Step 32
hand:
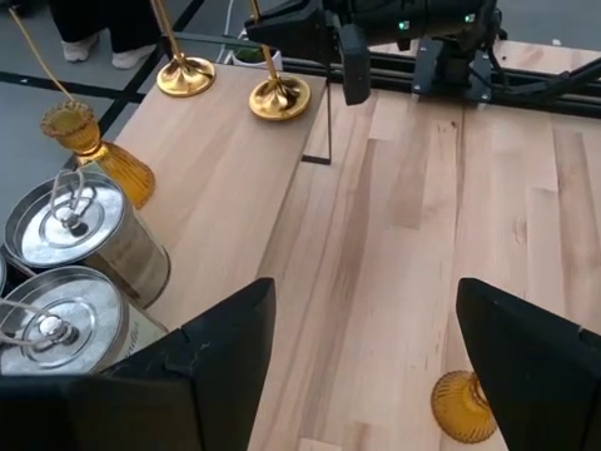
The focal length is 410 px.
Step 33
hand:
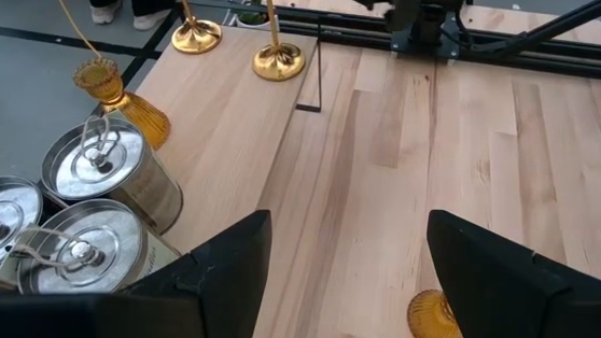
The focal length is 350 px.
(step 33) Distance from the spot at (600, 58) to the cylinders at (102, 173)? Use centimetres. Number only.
81.8
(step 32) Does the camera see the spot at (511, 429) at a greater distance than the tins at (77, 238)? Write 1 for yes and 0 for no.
0
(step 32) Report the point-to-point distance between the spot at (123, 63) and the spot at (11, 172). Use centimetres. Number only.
76.6
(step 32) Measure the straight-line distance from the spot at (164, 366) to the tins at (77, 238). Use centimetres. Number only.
23.8
